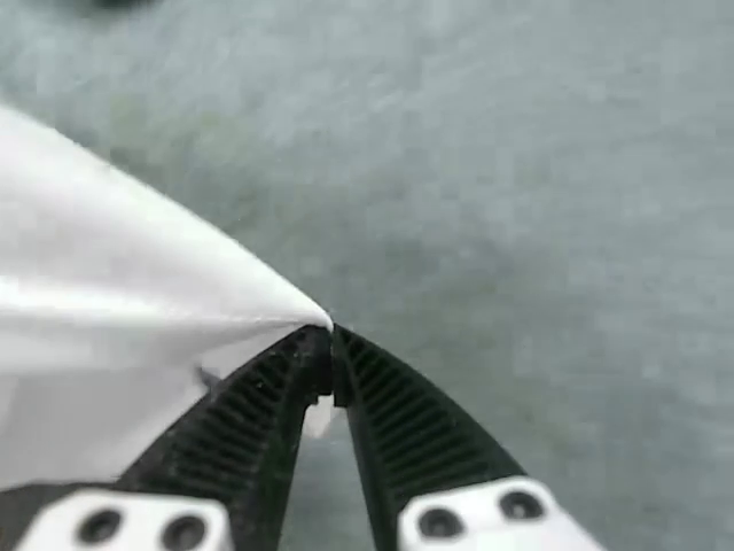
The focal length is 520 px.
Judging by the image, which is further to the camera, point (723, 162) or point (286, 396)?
point (723, 162)

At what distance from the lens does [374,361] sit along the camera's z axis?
0.12 metres

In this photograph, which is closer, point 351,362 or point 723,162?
point 351,362

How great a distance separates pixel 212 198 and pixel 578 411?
18.7 cm

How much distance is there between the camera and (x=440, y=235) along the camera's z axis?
9.26 inches

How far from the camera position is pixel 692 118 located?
245 mm

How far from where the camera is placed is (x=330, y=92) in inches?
9.60

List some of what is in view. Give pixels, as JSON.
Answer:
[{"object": "white shirt", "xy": [126, 299]}]

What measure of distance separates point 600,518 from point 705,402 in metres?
0.07

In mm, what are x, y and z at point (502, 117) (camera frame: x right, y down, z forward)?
(67, -71, 244)

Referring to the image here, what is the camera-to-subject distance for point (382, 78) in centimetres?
24.5

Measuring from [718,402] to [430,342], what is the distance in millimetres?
129

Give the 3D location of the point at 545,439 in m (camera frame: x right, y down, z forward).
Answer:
(0.079, 0.073, 0.224)

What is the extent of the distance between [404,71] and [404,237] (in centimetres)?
7.9

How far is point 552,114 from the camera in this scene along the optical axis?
245 mm

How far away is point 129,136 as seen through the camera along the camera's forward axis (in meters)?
0.24

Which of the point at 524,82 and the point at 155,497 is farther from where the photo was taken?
the point at 524,82

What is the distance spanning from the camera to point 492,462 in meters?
0.09
